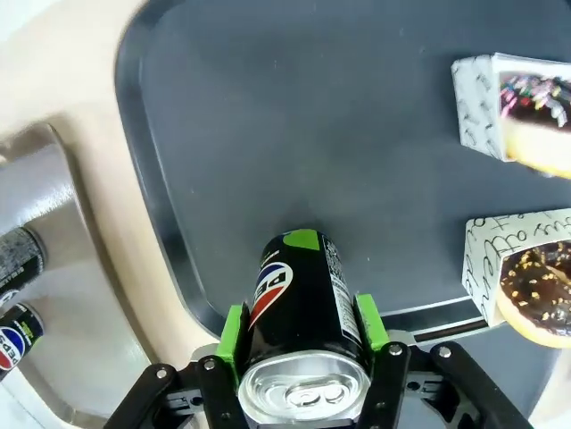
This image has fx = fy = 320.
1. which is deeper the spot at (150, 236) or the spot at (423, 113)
the spot at (150, 236)
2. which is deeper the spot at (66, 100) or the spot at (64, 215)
the spot at (64, 215)
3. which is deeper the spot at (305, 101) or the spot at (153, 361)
the spot at (153, 361)
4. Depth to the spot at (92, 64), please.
approximately 7.3 in
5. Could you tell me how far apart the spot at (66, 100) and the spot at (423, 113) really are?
approximately 10.0 in
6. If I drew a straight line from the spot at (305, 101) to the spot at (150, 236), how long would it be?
approximately 5.8 in
